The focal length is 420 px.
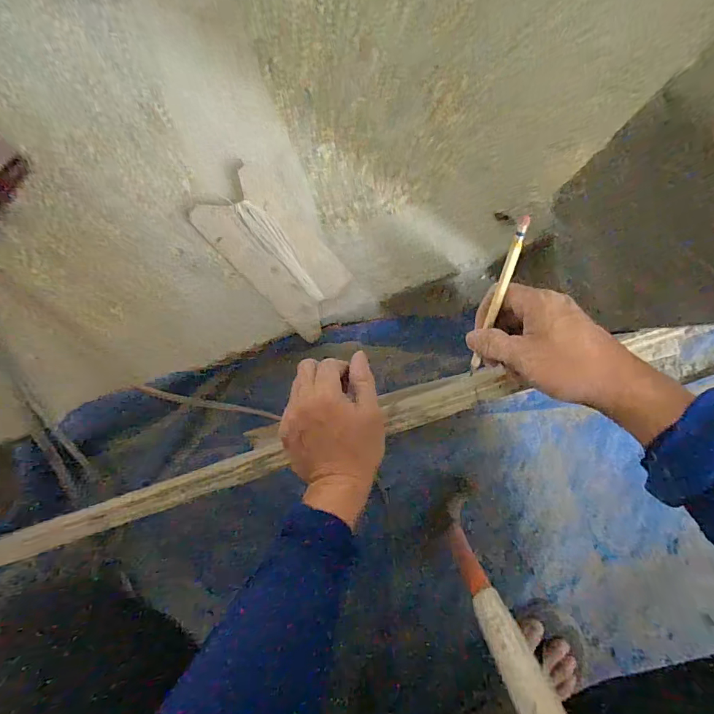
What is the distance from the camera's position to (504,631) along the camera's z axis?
357mm

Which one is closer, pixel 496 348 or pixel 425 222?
pixel 496 348

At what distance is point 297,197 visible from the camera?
0.496m

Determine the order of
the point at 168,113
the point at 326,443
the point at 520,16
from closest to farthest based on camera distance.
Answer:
the point at 326,443 → the point at 520,16 → the point at 168,113

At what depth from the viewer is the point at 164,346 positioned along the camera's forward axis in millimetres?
571

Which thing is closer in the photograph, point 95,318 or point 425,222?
point 425,222

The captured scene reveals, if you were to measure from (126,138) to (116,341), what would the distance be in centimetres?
26.1

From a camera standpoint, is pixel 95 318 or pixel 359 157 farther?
pixel 95 318

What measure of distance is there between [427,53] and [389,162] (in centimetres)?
12.6

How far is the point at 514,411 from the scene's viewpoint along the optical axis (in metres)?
0.526

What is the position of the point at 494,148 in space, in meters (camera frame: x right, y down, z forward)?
(0.155, -0.234, 0.473)

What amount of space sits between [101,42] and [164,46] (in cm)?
8.4

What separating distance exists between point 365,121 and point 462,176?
13.3 centimetres

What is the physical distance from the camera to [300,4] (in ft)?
1.646

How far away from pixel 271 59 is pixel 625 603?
2.611 ft

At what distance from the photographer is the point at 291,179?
0.499 metres

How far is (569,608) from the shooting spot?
1.717 feet

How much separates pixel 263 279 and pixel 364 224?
0.137 meters

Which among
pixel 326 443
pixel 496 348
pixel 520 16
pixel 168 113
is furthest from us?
pixel 168 113

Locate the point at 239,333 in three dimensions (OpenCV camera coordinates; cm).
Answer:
(-14.9, -3.0, 53.3)

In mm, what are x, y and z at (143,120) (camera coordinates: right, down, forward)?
(-267, -296, 527)

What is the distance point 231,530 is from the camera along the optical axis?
1.299 ft

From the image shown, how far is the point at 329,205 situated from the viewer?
0.499 metres
